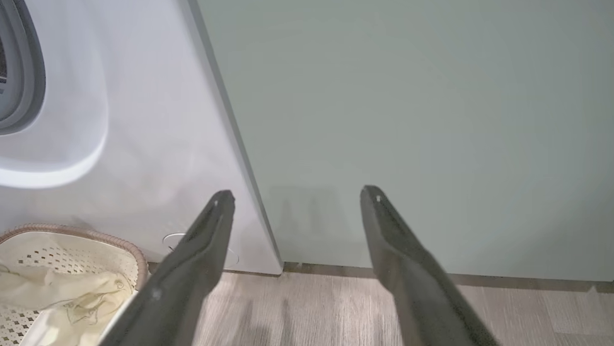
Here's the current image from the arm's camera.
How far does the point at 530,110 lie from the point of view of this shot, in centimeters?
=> 20.7
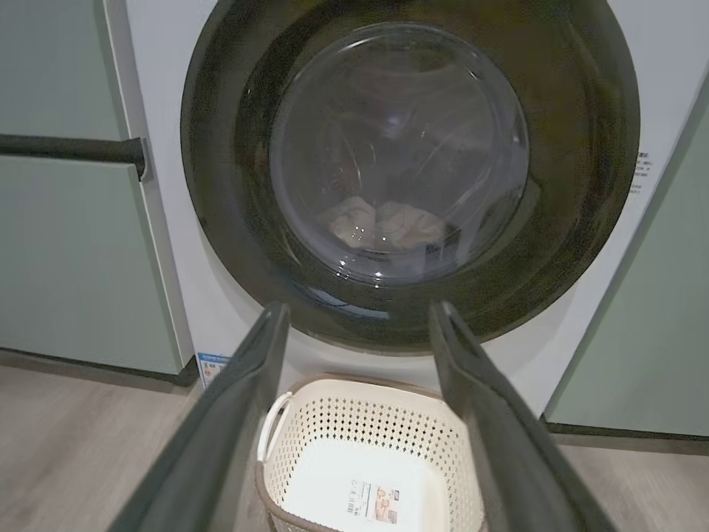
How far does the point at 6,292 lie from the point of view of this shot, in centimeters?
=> 59.2
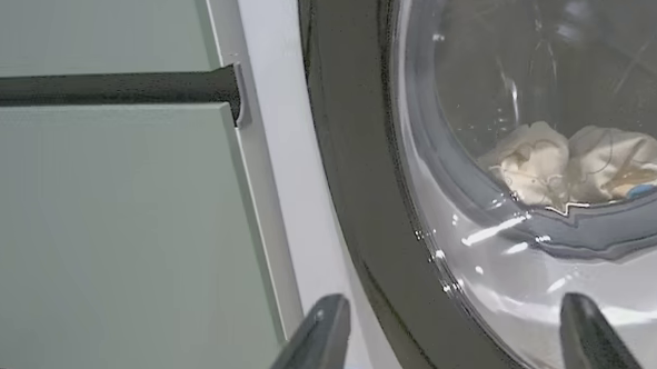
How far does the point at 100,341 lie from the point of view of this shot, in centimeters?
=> 75.2
